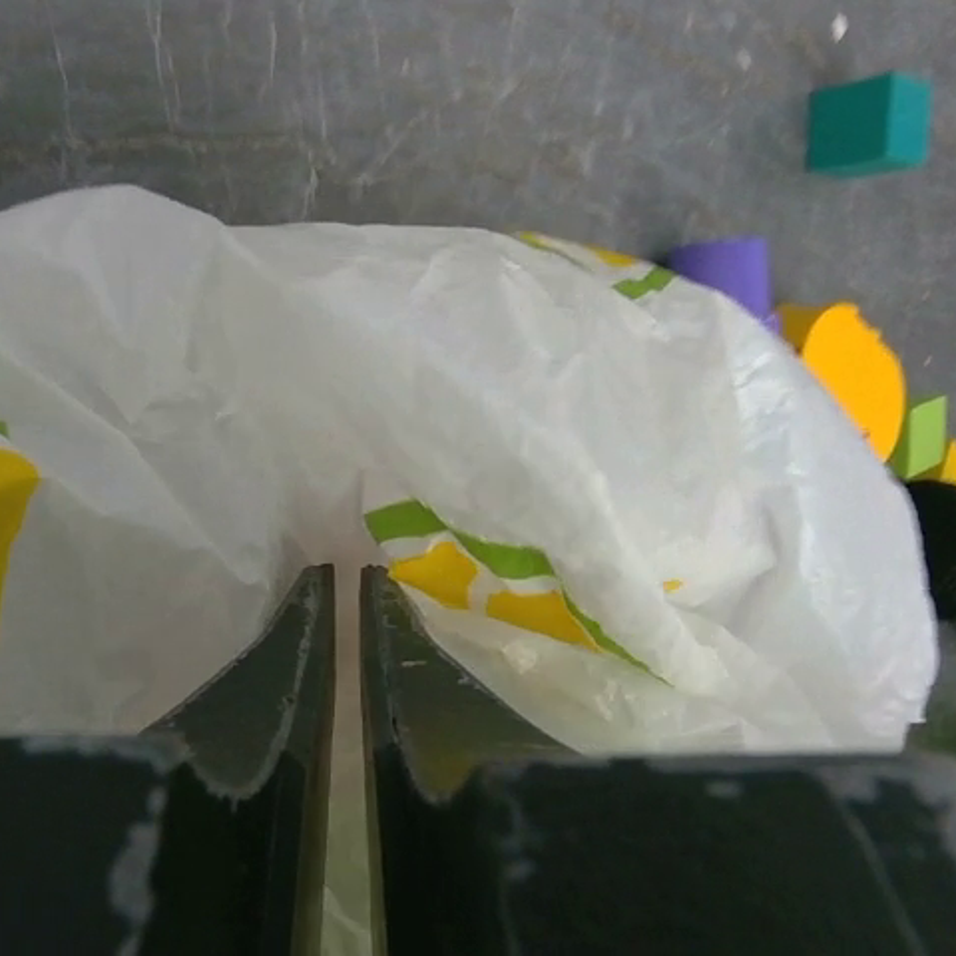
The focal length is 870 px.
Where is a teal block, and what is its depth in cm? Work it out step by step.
Location: (867, 120)
Edge pixels: (869, 78), (869, 174)
Span in the image = 174 - 78 = 96 px
Real span ≈ 2.8 cm
Depth = focal length × real span / span in the image = 870 × 2.8 / 96 = 25.4 cm
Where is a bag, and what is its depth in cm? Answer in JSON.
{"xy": [100, 441], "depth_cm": 13.4}
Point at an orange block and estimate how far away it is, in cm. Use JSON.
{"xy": [855, 367], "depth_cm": 24.8}
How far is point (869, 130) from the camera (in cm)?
26.2
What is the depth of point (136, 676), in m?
0.140
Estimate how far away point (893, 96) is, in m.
0.256
